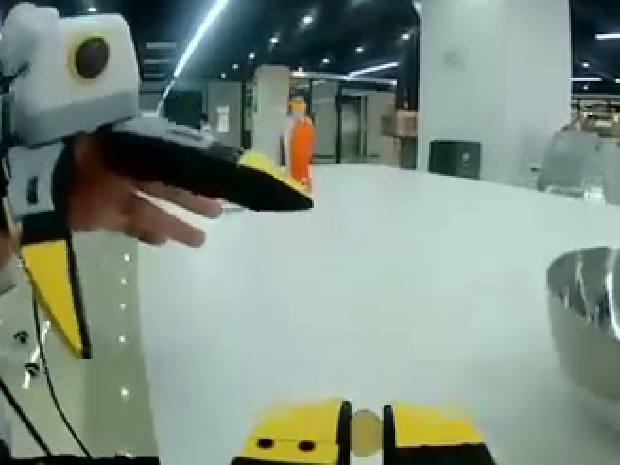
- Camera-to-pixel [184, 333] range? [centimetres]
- 33.7 centimeters
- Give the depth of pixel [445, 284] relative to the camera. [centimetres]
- 43.9 centimeters
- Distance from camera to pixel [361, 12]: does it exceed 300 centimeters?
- Yes
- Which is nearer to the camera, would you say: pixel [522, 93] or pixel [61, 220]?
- Pixel [61, 220]
